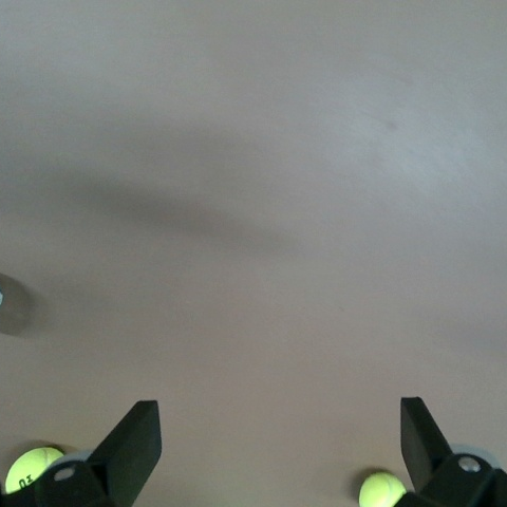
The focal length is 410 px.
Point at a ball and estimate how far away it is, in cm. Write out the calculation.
Location: (381, 490)
Edge pixels: (360, 489), (405, 489)
Span in the image = 405 - 360 = 45 px
Real span ~ 6.1 cm
Distance from the camera = focal length * real span / span in the image = 410 * 6.1 / 45 = 55.6 cm
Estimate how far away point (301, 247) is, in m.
0.492
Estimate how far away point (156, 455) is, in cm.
14.8
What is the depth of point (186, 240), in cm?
48.2
